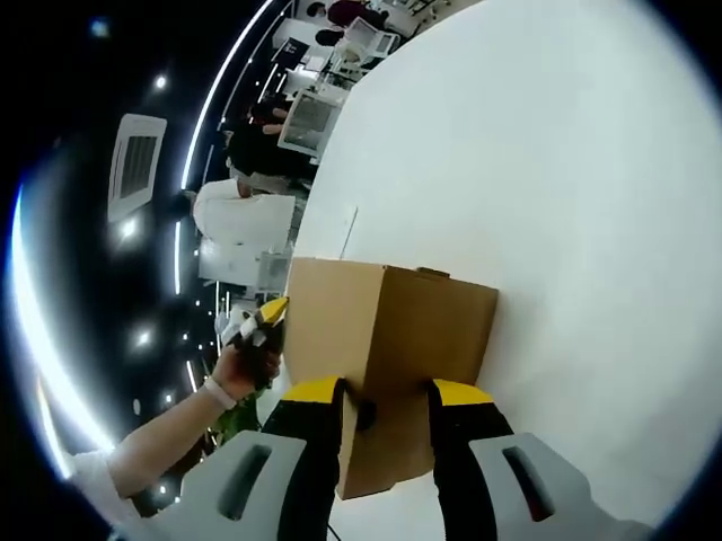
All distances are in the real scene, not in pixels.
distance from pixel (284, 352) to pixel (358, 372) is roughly 249 millimeters
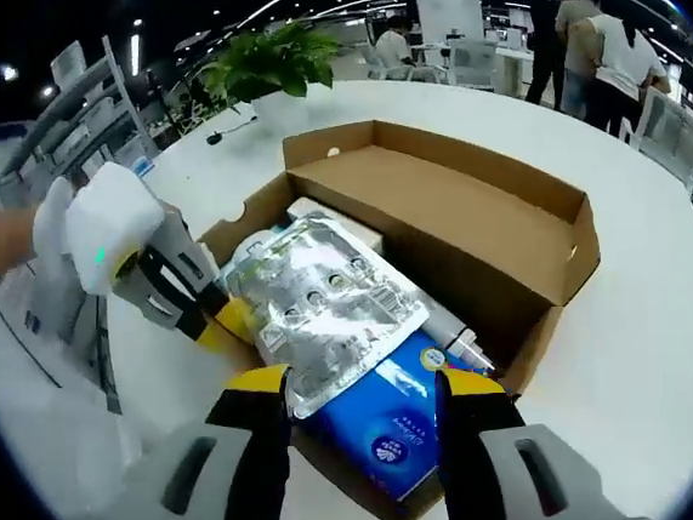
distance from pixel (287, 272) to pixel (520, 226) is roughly 205 millimeters
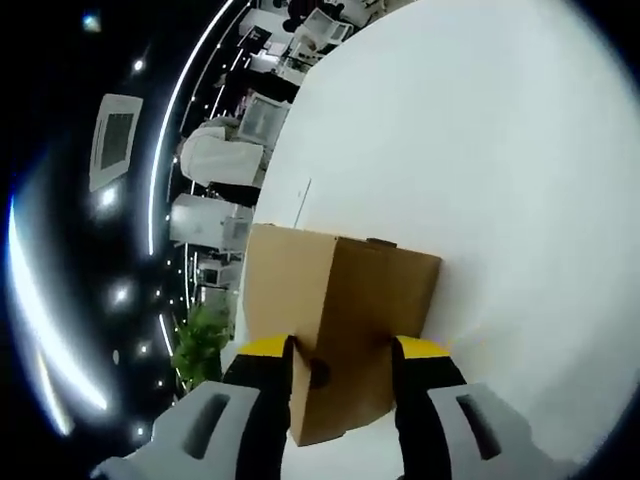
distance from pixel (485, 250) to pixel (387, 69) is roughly 283 millimeters
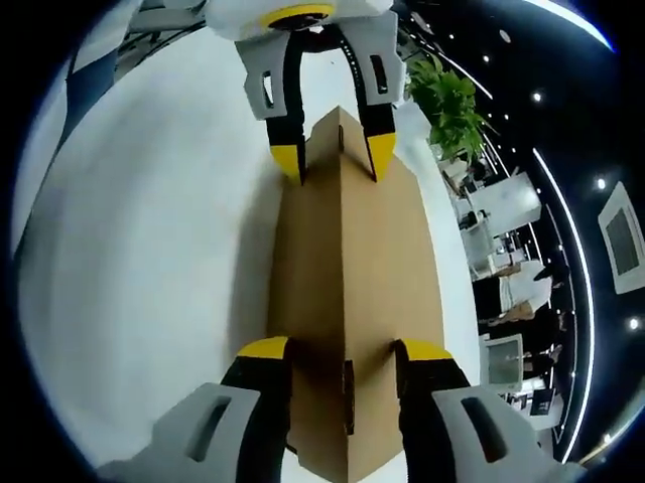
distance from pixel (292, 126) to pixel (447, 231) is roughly 715 millimeters
